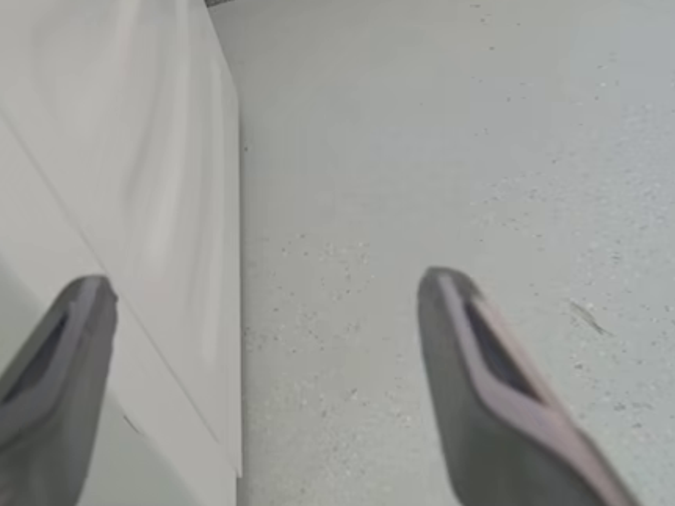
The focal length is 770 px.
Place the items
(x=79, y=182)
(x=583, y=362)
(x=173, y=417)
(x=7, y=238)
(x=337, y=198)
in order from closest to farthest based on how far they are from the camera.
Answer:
1. (x=7, y=238)
2. (x=79, y=182)
3. (x=173, y=417)
4. (x=583, y=362)
5. (x=337, y=198)

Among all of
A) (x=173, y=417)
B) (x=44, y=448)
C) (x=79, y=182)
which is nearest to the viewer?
(x=44, y=448)

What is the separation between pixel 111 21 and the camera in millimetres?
406

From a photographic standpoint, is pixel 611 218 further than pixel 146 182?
Yes

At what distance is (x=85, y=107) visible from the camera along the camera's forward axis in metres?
0.348

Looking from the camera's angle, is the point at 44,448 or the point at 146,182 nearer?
the point at 44,448

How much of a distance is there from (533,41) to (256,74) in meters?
0.279

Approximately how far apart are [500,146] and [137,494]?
1.385 ft

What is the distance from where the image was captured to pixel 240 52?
2.739ft

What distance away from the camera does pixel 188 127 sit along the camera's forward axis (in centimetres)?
53.1

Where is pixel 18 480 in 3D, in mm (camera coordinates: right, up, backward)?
(-32, -23, -77)

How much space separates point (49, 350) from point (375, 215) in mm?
562

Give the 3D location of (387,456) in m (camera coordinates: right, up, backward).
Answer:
(0.030, -0.129, -0.512)

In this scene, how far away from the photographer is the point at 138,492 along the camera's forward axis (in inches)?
15.56

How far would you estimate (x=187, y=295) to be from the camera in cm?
45.7

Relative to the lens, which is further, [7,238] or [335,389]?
[335,389]

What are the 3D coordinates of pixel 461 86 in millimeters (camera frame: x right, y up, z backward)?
(114, 155, -728)

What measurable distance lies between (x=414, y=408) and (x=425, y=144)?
10.08 inches

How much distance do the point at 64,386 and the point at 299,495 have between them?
17.32 inches

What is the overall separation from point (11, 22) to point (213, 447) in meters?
0.266

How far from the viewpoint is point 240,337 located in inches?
23.21

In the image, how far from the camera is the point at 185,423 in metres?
0.409

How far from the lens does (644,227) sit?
590 millimetres
